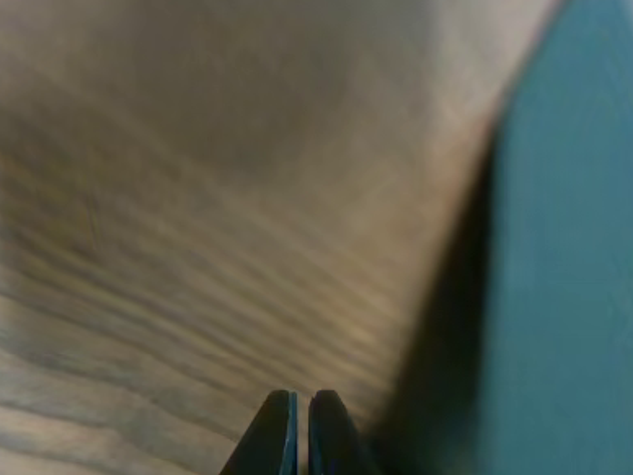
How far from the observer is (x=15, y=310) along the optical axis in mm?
110

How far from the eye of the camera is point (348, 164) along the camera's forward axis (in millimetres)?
151

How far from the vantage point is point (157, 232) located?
0.12 meters

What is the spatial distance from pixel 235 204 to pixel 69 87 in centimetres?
4.7

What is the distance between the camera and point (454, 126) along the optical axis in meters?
0.17

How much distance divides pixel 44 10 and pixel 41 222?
42 mm

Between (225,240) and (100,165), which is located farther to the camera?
(225,240)

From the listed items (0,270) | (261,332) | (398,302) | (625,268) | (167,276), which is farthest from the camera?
(625,268)

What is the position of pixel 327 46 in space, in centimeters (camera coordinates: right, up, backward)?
(0.3, 4.9, -13.6)

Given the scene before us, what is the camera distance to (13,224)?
0.344ft

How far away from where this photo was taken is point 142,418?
0.14 meters

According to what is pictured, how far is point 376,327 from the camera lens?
7.02 inches

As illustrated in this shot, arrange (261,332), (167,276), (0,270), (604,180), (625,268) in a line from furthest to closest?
(625,268) > (604,180) > (261,332) > (167,276) > (0,270)

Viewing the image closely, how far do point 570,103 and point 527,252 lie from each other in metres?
0.06

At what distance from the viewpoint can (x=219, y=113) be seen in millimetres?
124

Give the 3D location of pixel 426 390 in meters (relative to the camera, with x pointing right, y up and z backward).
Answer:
(0.042, -0.059, -0.205)

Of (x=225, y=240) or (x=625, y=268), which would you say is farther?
(x=625, y=268)

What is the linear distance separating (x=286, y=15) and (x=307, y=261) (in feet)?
0.22

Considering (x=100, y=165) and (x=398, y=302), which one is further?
(x=398, y=302)

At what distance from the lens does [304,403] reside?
0.17m

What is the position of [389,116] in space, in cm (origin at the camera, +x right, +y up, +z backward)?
(2.1, 3.5, -15.5)

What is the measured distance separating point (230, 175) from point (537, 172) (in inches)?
5.10

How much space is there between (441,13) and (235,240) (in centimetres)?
9.0
